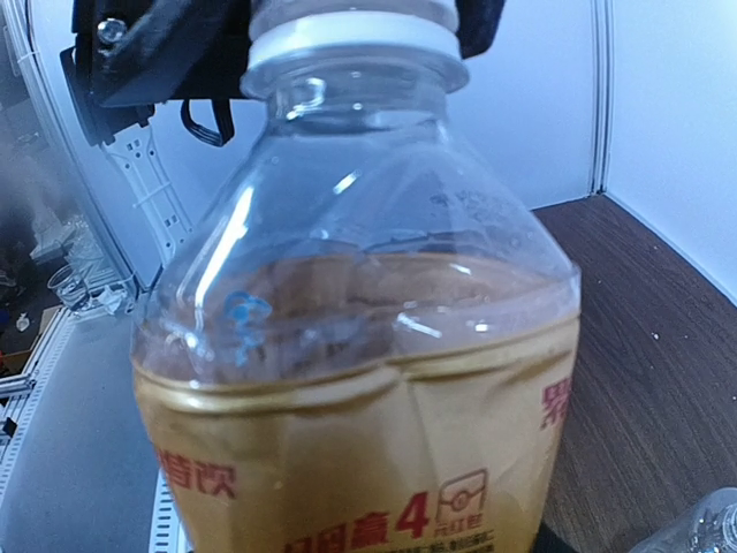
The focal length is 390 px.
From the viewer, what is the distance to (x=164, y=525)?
0.331 meters

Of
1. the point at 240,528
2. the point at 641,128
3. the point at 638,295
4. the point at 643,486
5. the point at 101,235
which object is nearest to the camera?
the point at 240,528

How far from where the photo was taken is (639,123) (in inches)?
22.65

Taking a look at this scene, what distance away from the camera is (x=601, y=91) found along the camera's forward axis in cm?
62.6

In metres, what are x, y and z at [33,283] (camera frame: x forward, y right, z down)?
(2.186, -2.587, 0.074)

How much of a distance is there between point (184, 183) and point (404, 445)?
0.657 meters

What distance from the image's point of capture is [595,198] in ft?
2.300

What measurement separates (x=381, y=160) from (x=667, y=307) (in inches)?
22.57

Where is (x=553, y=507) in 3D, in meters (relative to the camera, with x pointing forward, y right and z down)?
(0.296, 0.169, 0.219)

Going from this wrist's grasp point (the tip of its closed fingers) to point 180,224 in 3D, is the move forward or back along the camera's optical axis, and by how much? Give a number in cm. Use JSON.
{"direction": "forward", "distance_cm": 33.6}

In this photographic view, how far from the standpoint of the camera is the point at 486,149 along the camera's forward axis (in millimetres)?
670

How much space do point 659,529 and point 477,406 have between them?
0.384 m

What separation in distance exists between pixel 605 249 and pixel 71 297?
3.565 ft

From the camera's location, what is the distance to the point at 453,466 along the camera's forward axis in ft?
0.169

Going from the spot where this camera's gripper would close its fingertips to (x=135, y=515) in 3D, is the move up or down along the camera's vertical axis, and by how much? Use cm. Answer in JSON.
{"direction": "down", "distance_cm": 23.0}

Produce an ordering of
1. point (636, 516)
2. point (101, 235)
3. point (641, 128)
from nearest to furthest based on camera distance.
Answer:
1. point (636, 516)
2. point (641, 128)
3. point (101, 235)

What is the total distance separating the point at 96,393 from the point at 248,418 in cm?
65.6

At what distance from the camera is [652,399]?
0.351 m

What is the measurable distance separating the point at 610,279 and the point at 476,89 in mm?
383

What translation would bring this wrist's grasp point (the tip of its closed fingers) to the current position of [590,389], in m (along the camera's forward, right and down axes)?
(0.294, 0.245, 0.077)

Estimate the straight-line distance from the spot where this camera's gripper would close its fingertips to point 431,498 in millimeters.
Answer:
47

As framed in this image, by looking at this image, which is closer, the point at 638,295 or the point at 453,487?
the point at 453,487

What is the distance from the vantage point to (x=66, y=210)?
98.2 centimetres

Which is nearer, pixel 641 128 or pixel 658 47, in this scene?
pixel 658 47

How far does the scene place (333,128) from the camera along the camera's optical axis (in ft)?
0.198

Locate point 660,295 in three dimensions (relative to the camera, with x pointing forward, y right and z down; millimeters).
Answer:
(468, 421, 31)

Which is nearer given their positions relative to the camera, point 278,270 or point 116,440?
point 278,270
